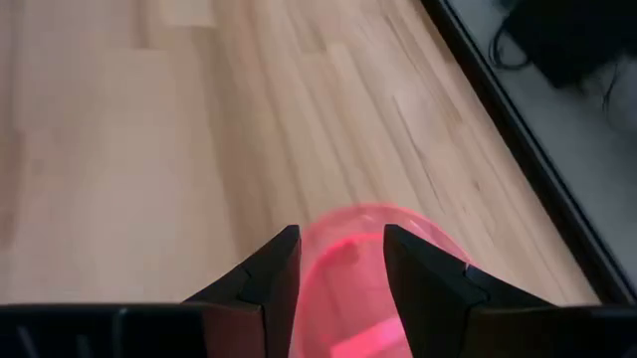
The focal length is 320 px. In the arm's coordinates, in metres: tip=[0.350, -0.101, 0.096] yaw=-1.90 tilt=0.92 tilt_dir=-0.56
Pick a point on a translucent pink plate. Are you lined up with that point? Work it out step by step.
Translucent pink plate: at (363, 253)
Going straight down, the gripper lands at: (285, 294)
Error right in the picture ≈ 0.053 m
Error up in the picture ≈ 0.030 m
Picture right, in the arm's axes = (cos(yaw), sin(yaw)) = (cos(-1.90), sin(-1.90)) = (-0.323, -0.946)
Picture up, in the arm's axes = (-sin(yaw), cos(yaw)) = (0.946, -0.323)
Move = error right × picture right + error up × picture up = 0.053 × (-0.323, -0.946) + 0.030 × (0.946, -0.323) = (0.011, -0.060) m
Target = tip + move = (0.350, -0.101) + (0.011, -0.060) = (0.361, -0.161) m
Length of the move = √(0.011² + (-0.060)²) = 0.061 m
Lined up (within 0.02 m)? 0.061 ≥ 0.02, so no
